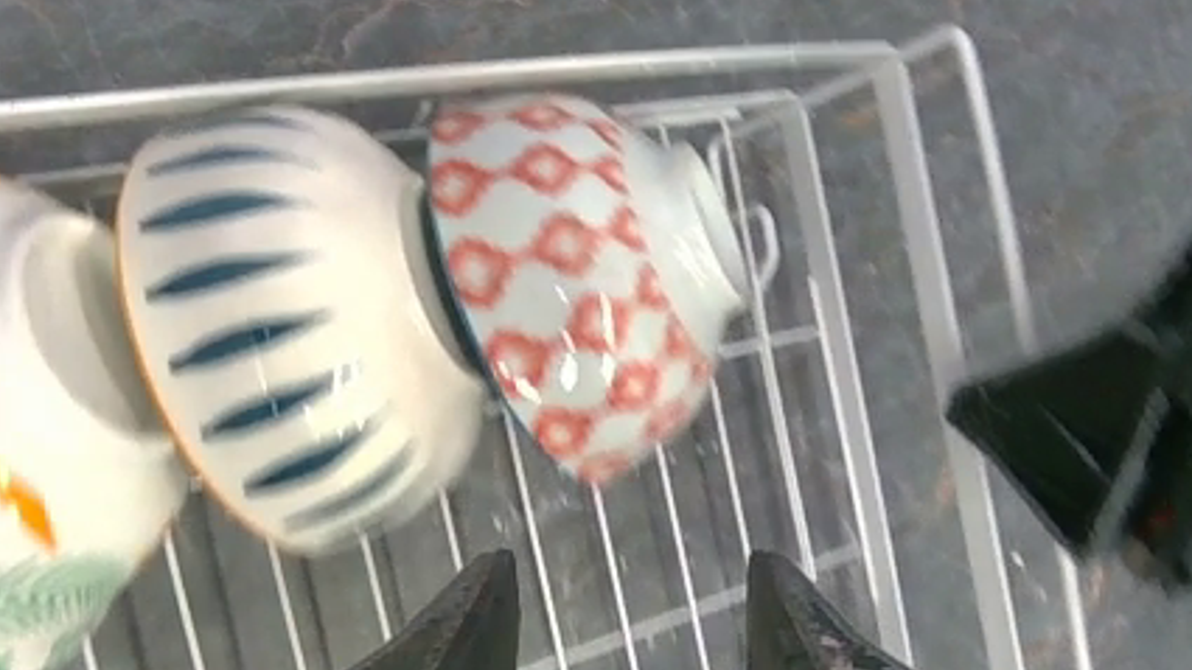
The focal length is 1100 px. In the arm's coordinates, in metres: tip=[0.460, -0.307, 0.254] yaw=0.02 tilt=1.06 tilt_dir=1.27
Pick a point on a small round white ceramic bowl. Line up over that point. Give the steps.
Small round white ceramic bowl: pixel (312, 388)
Where the gripper would land: (277, 554)
Gap right in the image ≈ -0.019 m (measured parallel to the ground, though from here the point appears right of the landing spot)
Gap up in the image ≈ 0.036 m
Image right, in the arm's axes = (cos(yaw), sin(yaw)) = (cos(0.02), sin(0.02)) = (1.000, 0.020)
Image up, in the arm's axes = (-sin(yaw), cos(yaw)) = (-0.020, 1.000)
Move = gap right * image right + gap up * image up = -0.019 * (1.000, 0.020) + 0.036 * (-0.020, 1.000) = (-0.020, 0.036) m
New position = tip + move = (0.460, -0.307) + (-0.020, 0.036) = (0.440, -0.271) m
Length of the move = sqrt((-0.020)^2 + 0.036^2) = 0.041 m
Lined up to begin with (within 0.02 m)? 0.041 >= 0.02, so no
